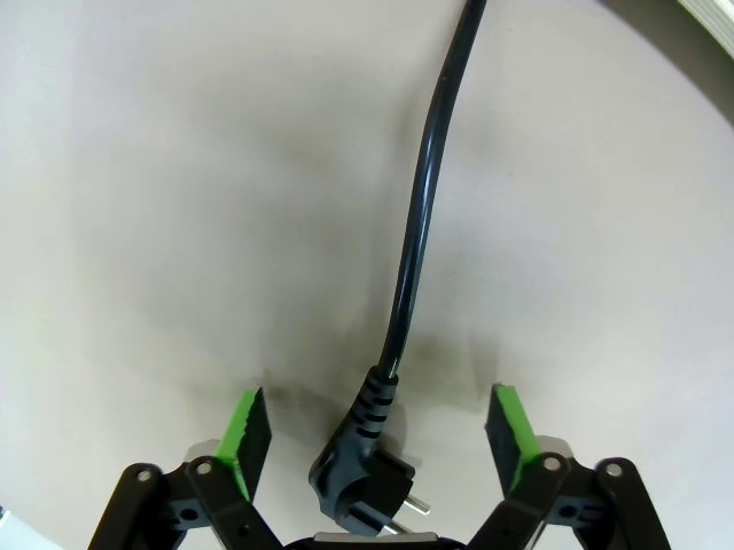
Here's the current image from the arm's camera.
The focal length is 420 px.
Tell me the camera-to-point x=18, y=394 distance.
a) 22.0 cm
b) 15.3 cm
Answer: b)
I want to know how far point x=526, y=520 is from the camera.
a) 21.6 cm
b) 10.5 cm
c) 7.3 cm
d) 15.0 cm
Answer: c)
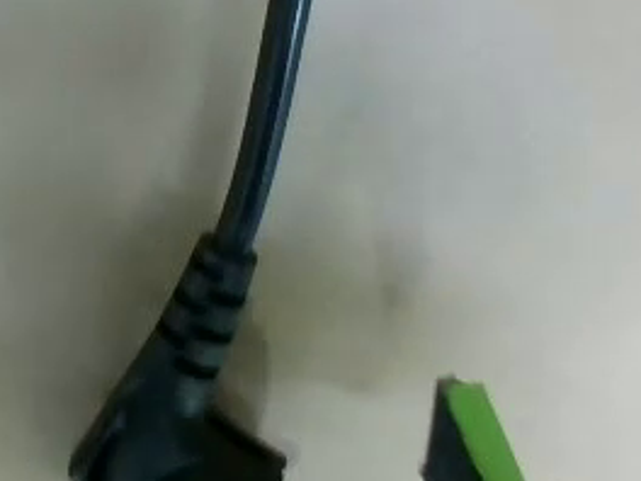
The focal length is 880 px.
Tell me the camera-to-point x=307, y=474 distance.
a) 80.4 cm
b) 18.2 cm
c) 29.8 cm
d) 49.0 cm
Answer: b)
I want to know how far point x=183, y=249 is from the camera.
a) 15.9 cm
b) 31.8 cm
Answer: a)
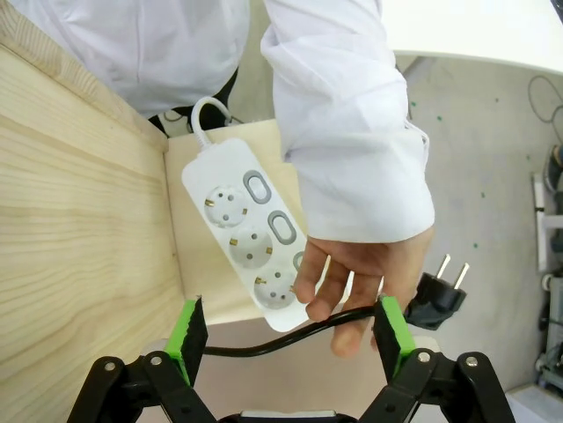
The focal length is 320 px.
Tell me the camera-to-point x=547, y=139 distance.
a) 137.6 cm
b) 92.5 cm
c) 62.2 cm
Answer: a)
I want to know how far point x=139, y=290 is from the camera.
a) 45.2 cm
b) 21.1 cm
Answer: b)
